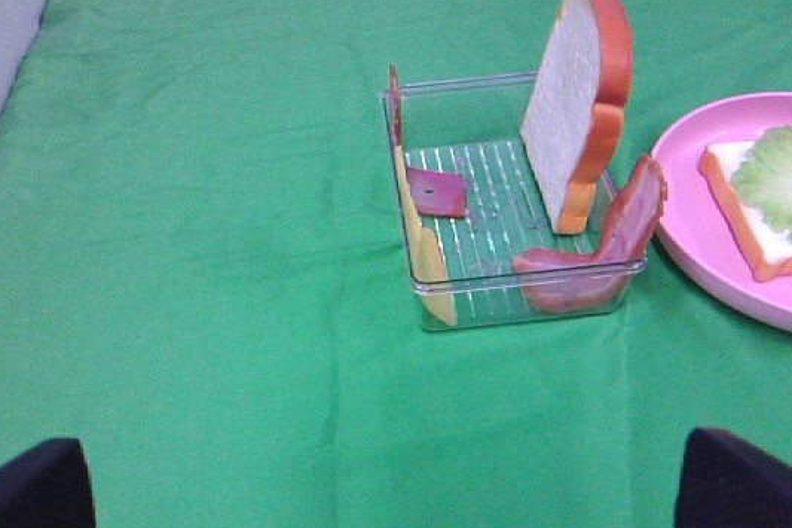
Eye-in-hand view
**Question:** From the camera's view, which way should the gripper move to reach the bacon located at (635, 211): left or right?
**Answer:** right

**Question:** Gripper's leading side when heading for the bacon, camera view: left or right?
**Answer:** right

